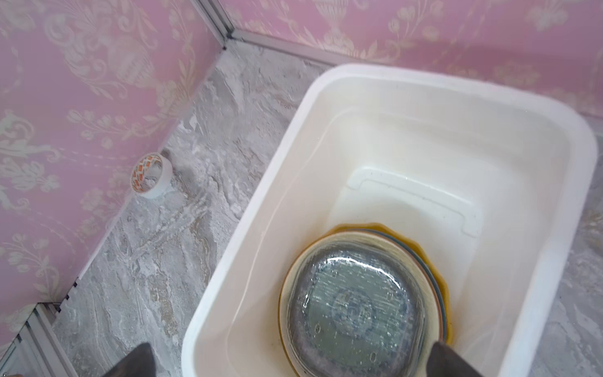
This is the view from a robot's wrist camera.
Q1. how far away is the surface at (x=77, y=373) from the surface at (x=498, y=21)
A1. Approximately 834 millimetres.

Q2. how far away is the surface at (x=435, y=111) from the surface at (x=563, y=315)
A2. Approximately 257 millimetres.

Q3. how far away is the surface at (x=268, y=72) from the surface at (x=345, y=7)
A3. Approximately 190 millimetres.

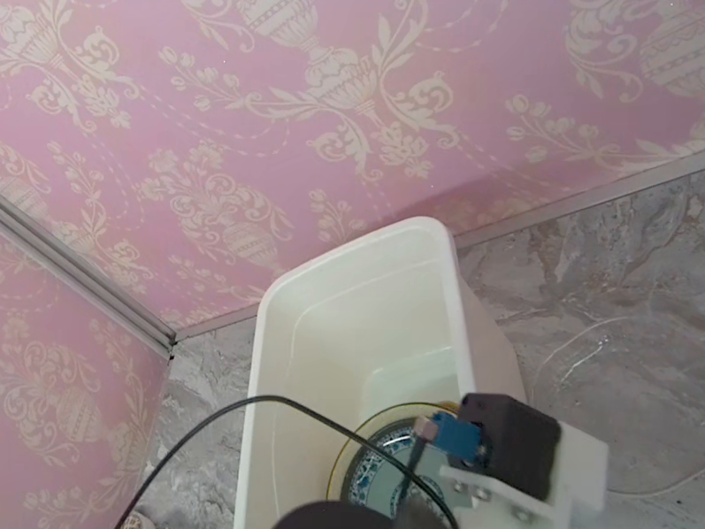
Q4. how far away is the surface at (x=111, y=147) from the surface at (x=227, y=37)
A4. Approximately 257 millimetres.

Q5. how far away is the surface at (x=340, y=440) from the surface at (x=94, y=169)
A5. Approximately 487 millimetres.

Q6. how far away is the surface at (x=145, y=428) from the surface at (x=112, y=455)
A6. Approximately 87 millimetres.

